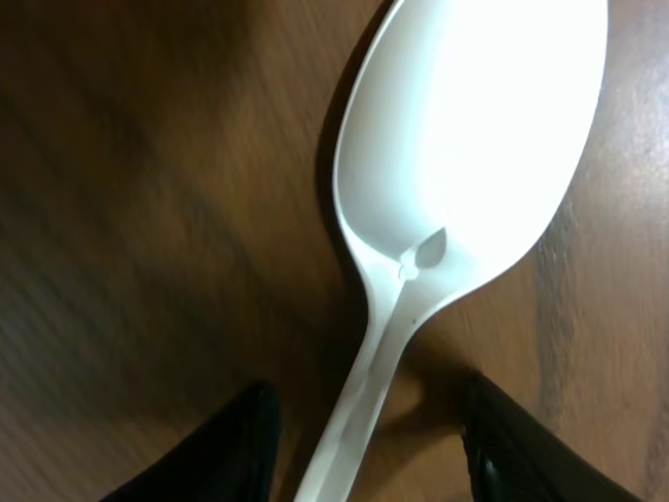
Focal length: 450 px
Input: Given 2 inches, is the surface at (375, 233) nearer the camera than that? Write 1 for yes and 0 for no.
Output: 0
Input: What's the distance to the surface at (303, 226) from the camera position?
Output: Its depth is about 3.2 inches.
Input: Estimate the distance between the camera and the surface at (227, 289).
Output: Maybe 3.5 inches.
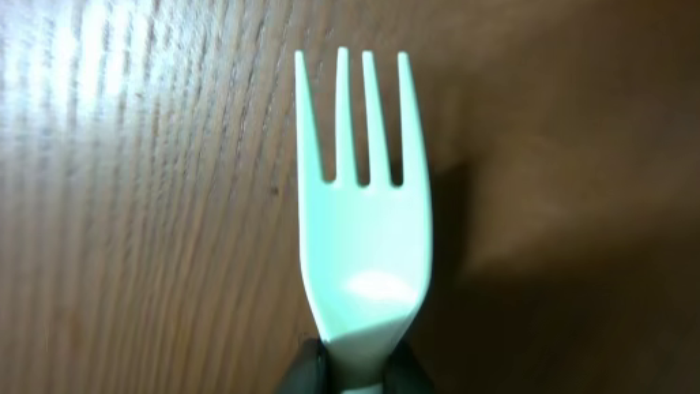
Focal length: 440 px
Input: Given 2.9 inches, is the surface at (653, 248) nearer the camera than that? Write 1 for yes and 0 for no.
Output: 0
Input: What's the distance to the surface at (595, 368) from the camera position?
Output: Its depth is about 4.3 inches.
Input: Estimate the distance between the camera and the surface at (55, 97).
Output: Maybe 3.8 inches.
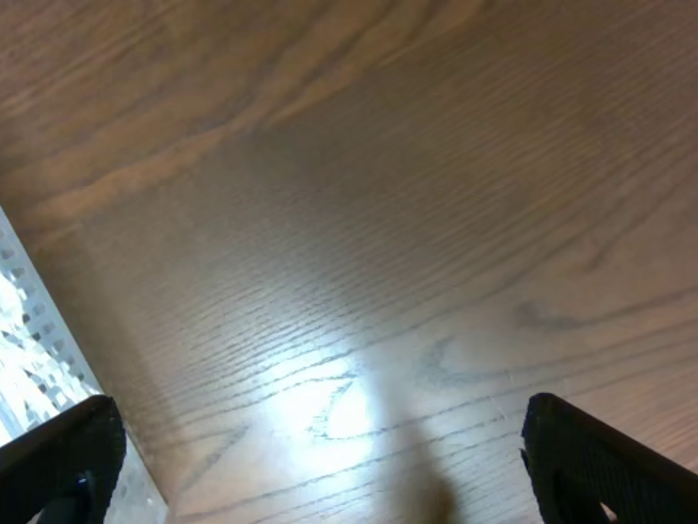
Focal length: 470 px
Input: Given 8 inches, is the surface at (326, 155) nearer the camera than that? Write 1 for yes and 0 for no.
Output: 0
Input: What's the distance to the surface at (77, 318) from the camera position?
Output: Its depth is about 12.4 inches.
Input: Estimate the distance between the camera and the surface at (455, 169).
Output: Maybe 12.0 inches.
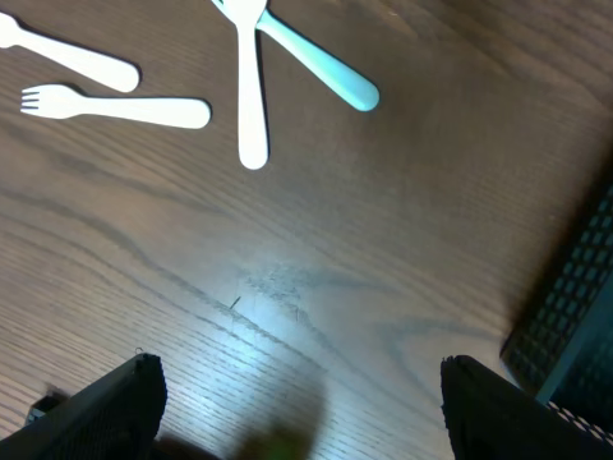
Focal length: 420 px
Input: Given 8 inches, is the surface at (468, 375) nearer the camera than that? Write 1 for yes and 0 for no.
Output: 1
Input: What's the distance to the surface at (393, 99) from the camera position?
Output: Its depth is about 12.4 inches.
Input: Estimate the distance between the camera and the surface at (123, 306).
Output: Maybe 13.4 inches.
